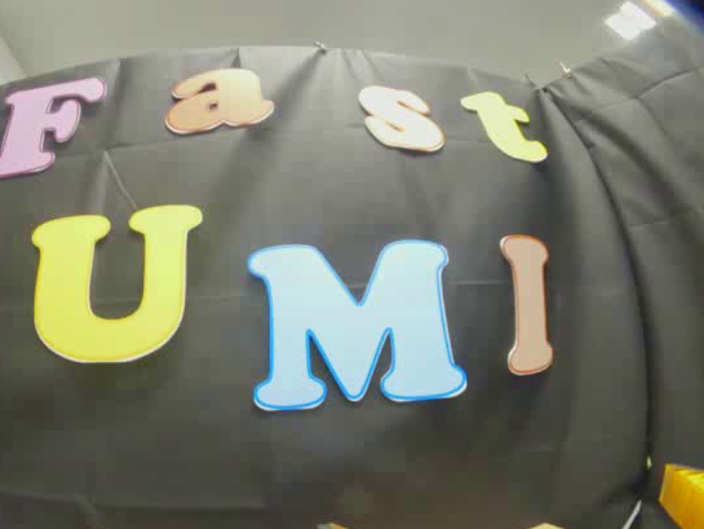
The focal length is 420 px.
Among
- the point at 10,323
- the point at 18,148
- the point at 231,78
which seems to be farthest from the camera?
the point at 231,78

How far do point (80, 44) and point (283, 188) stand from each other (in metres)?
2.062

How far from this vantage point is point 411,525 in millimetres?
642

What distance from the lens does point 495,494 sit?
713mm

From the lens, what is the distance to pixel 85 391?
1.896 ft

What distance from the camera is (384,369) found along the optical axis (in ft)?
2.374

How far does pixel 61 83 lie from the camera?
91.7 cm

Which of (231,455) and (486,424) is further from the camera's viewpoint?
(486,424)

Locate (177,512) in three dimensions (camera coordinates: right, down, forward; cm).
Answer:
(-27.1, 47.4, 53.1)

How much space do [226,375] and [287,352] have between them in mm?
115

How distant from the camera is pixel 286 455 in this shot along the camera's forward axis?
61.8 centimetres

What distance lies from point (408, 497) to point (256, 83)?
1.164 metres

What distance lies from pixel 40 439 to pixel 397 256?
786 millimetres

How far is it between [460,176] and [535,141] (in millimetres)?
400

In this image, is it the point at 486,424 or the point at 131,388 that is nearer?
the point at 131,388

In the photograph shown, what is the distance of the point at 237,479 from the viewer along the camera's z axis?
58.3 centimetres

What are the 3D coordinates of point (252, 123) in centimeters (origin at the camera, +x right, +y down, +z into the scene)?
(-21.5, -40.2, 95.3)

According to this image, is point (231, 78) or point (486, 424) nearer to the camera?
point (486, 424)

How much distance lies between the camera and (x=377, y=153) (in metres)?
0.961

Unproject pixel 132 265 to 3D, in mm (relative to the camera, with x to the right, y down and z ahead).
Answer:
(-420, -10, 721)

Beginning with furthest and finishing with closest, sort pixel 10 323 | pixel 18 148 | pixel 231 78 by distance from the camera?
pixel 231 78, pixel 18 148, pixel 10 323

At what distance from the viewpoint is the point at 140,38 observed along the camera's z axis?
1.801 metres

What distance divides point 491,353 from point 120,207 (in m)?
0.834
